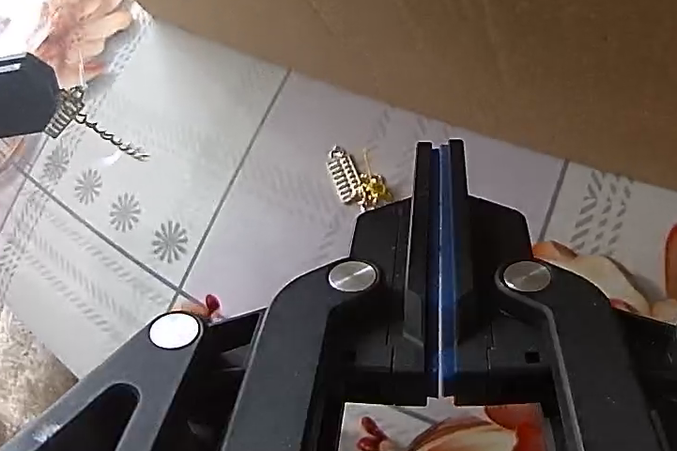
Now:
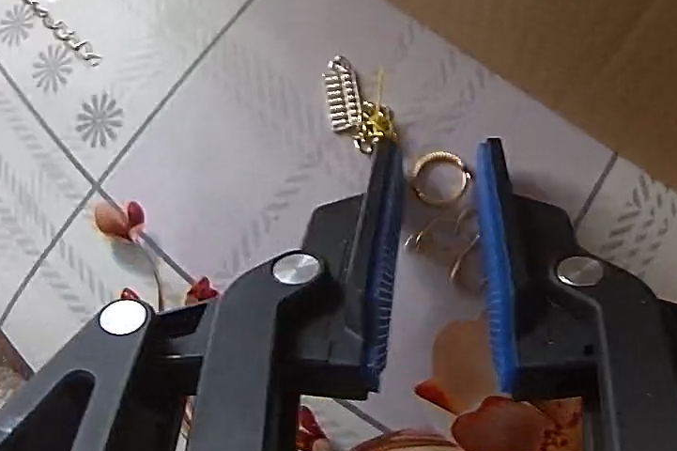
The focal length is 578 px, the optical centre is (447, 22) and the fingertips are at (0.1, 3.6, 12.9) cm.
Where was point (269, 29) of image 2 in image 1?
[280, 141]
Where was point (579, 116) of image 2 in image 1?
[530, 140]
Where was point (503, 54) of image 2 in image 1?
[460, 111]
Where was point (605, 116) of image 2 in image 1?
[553, 135]
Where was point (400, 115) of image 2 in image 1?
[389, 179]
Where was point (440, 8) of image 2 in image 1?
[403, 90]
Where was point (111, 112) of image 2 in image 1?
[177, 233]
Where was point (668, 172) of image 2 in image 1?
[620, 165]
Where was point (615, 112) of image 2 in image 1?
[562, 131]
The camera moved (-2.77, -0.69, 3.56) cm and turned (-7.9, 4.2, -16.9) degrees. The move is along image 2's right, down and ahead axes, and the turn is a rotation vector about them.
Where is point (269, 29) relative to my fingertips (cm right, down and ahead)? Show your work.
Same point in image 1: (280, 141)
Lens distortion: too large to triangulate
Estimated depth ≈ 14.4 cm
Right of the camera ≈ -4.6 cm
Down from the camera ≈ 0.2 cm
From the fingertips = (right, down, depth) - fingertips = (-4.6, 0.2, 14.4) - (0.1, 3.6, 12.9) = (-4.7, -3.4, 1.5) cm
Between the fingers? no
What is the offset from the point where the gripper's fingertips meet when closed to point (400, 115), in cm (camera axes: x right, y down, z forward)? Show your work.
Same point in image 1: (389, 179)
Lens distortion: small
Without the rotation = (389, 179) rotated by (7.9, -4.2, 16.9) degrees = (317, 69)
Shift in x = 317 - 400 = -83 px
Pixels from centre = 317 - 447 = -130 px
Depth = (focal length · move right - pixels from centre · move ahead) / shift = (578 · (-2.77) - (-130) · 3.56) / (-83) = (-1601.06 - (-462.8)) / (-83) = -1138.26 / (-83) = 13.7 cm
Right of the camera = (x - centre x) · depth / focal length = (400 - 447) · 13.7 / 578 = -1.1 cm
Down from the camera = (y - centre y) · depth / focal length = (115 - 22) · 13.7 / 578 = 2.2 cm
From the fingertips = (right, down, depth) - fingertips = (-1.1, 2.2, 13.7) - (0.1, 3.6, 12.9) = (-1.2, -1.4, 0.8) cm
Between the fingers? maybe
